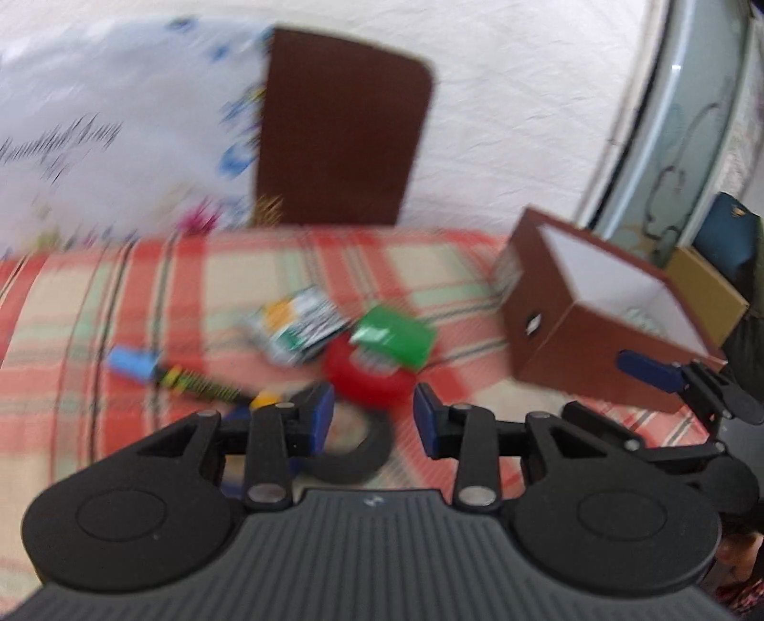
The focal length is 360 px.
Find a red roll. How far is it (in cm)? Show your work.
Pixel: (364, 378)
Edge pixels: (325, 352), (404, 400)
Apparent size = sqrt((404 - 325)^2 + (400 - 352)^2) = 92 px
Physical size: about 6.2 cm
Depth = focal length * physical size / apparent size = 360 * 6.2 / 92 = 24.3 cm
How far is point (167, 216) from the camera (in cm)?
33.0
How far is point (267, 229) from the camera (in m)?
0.38
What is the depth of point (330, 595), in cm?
3.8
